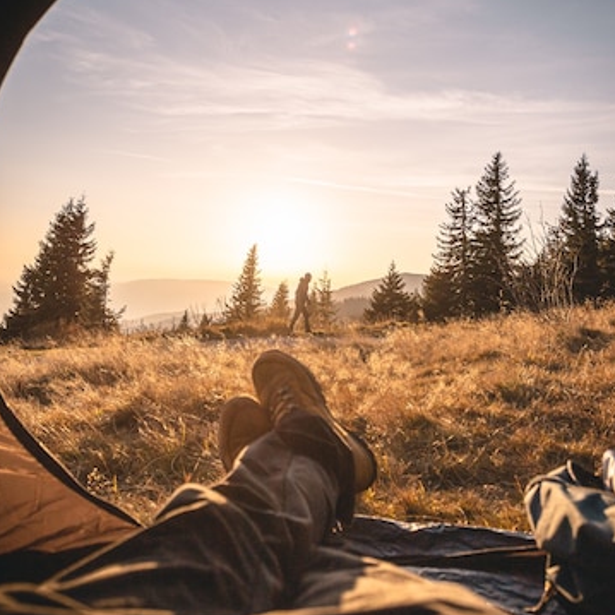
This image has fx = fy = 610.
Operator: Need depth of the hiking boot at 309,398 from the camera.
A) 36.6 inches
B) 64.4 inches
Robot: A
